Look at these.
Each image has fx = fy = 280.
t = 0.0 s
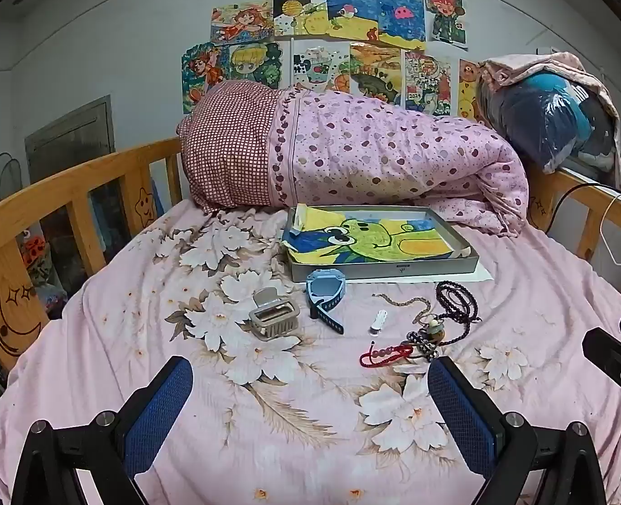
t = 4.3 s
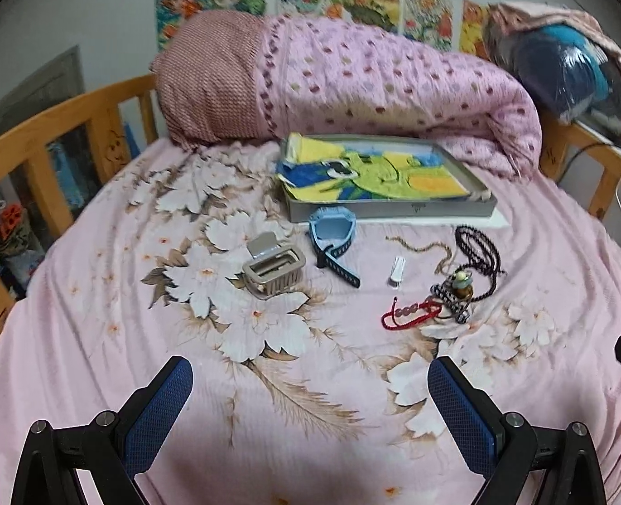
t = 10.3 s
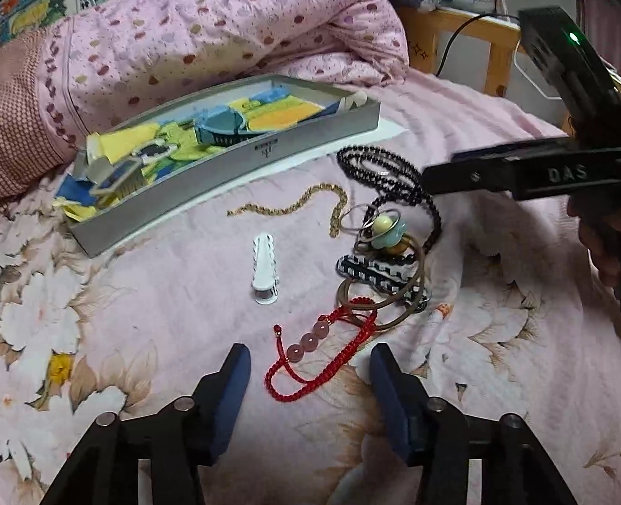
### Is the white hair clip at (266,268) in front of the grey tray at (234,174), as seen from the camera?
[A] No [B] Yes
B

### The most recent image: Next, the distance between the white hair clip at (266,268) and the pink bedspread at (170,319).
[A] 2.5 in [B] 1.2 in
A

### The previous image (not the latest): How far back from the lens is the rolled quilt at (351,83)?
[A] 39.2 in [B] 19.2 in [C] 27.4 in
B

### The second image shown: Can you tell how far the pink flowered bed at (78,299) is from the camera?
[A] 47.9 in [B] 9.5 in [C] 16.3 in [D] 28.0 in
B

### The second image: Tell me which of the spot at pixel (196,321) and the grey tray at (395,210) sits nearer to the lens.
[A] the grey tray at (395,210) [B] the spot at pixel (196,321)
B

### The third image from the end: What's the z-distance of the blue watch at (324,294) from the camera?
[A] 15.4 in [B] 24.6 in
A

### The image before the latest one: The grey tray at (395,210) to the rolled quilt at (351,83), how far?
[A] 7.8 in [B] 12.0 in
B

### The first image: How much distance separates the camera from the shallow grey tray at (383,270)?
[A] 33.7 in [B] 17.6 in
B

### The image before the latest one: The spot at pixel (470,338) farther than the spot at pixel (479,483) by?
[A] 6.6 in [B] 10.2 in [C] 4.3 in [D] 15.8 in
C

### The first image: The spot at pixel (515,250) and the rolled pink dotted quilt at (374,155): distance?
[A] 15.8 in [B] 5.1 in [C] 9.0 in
A

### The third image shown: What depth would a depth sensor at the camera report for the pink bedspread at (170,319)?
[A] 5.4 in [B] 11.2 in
A

